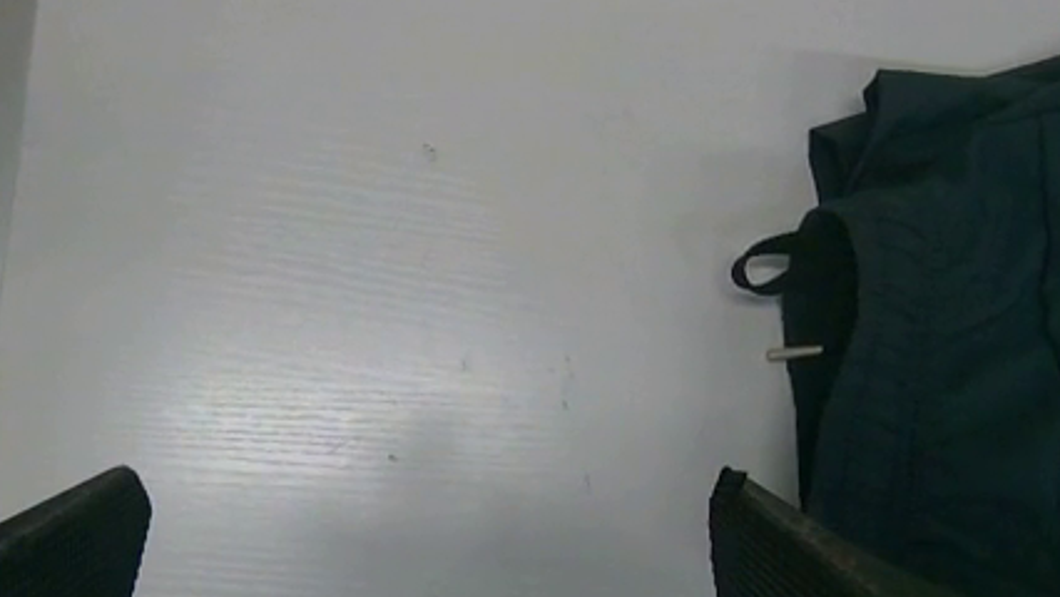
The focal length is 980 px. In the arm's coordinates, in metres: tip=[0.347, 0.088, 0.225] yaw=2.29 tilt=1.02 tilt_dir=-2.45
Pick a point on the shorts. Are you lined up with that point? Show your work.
Shorts: at (1058, 269)
Where the gripper would land if it went straight down: (421, 503)
Gap right in the image: about 0.228 m
Gap up in the image: about 0.082 m
Image right, in the arm's axes = (cos(yaw), sin(yaw)) = (cos(2.29), sin(2.29)) = (-0.659, 0.752)
Image up, in the arm's axes = (-sin(yaw), cos(yaw)) = (-0.752, -0.659)
Move = gap right * image right + gap up * image up = 0.228 * (-0.659, 0.752) + 0.082 * (-0.752, -0.659) = (-0.212, 0.117) m
New position = tip + move = (0.347, 0.088) + (-0.212, 0.117) = (0.135, 0.205) m
Length of the move = sqrt((-0.212)^2 + 0.117^2) = 0.242 m
Lined up (within 0.02 m)? 0.242 >= 0.02, so no
